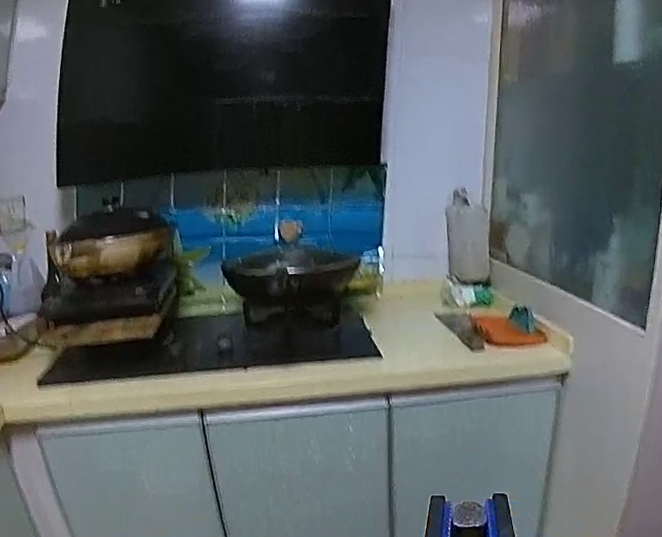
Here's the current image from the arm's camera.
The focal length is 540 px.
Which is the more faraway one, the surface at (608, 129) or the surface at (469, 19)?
The surface at (469, 19).

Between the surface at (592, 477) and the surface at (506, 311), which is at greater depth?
The surface at (506, 311).

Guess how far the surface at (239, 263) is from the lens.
117.7 cm.

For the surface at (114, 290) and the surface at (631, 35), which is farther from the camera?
The surface at (114, 290).

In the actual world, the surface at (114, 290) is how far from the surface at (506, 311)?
93.6 cm.

